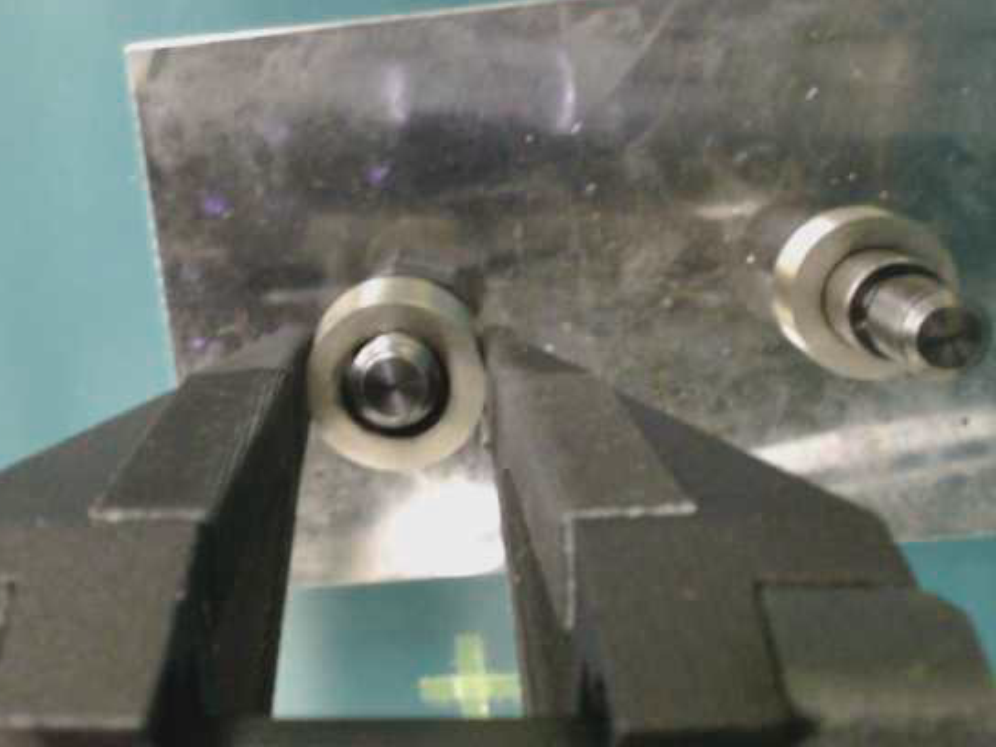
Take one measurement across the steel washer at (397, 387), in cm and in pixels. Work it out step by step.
Real size ≈ 2.6 cm
Opposite edges: (397, 277), (397, 469)
Size in pixels = 469 − 277 = 192 px
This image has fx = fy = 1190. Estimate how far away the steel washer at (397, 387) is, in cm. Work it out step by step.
Distance from the camera = focal length × real size ÷ size in pixels = 1190 × 2.6 ÷ 192 = 16.1 cm
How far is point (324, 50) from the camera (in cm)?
19.9
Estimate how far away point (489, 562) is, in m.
0.22
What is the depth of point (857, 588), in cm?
7.9
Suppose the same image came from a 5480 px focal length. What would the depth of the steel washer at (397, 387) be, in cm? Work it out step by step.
Distance from the camera = focal length × real size ÷ size in pixels = 5480 × 2.6 ÷ 192 = 74.2 cm
